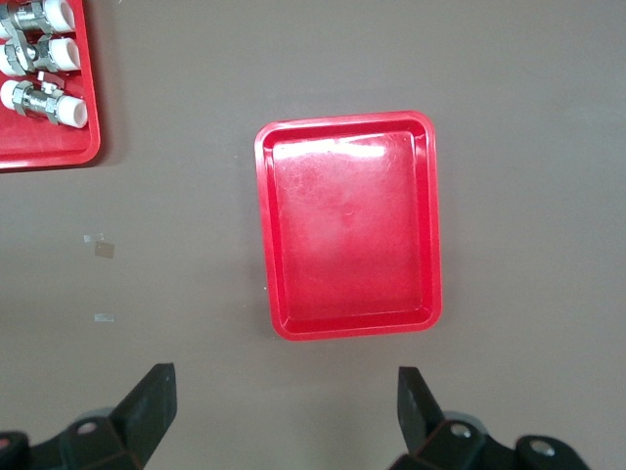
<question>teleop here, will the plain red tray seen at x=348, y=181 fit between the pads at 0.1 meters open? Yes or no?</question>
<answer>no</answer>
